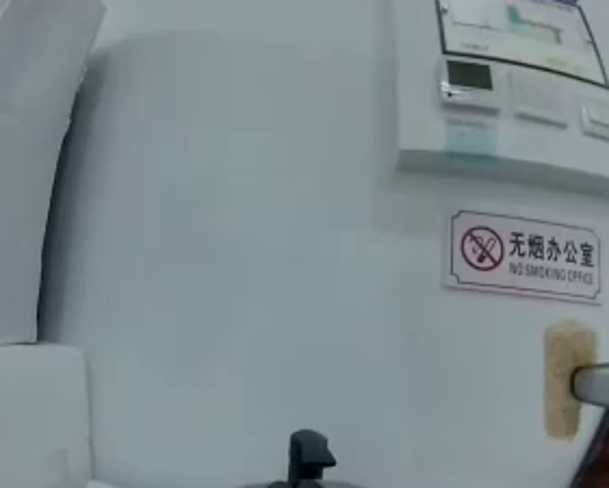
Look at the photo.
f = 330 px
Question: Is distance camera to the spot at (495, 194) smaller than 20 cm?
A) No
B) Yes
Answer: A)

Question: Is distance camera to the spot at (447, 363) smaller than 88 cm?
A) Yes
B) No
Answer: A)

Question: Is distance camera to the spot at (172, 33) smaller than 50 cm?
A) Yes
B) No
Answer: B)

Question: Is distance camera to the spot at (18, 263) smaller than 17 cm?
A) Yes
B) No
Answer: B)

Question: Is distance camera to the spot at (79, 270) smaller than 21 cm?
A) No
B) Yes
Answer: A)

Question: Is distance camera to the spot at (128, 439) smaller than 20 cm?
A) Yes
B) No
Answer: B)

